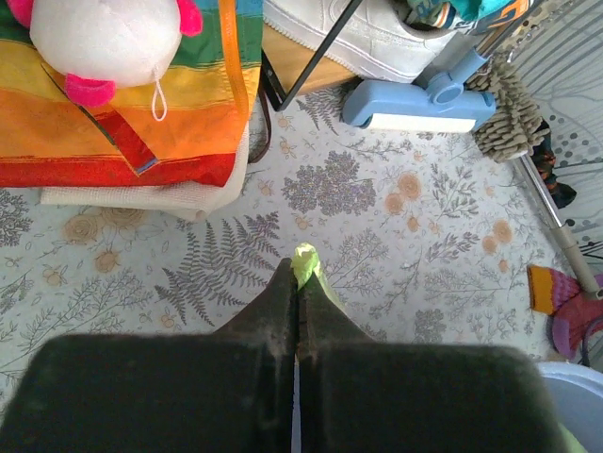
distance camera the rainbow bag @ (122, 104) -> 33.6 cm.
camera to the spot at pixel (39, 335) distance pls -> 31.3 cm.
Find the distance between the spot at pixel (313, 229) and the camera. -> 44.3 cm.
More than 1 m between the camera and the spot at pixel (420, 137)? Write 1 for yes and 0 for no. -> 0
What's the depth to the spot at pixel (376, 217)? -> 48.4 cm.
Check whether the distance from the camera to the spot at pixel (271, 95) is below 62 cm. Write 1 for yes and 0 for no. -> 1
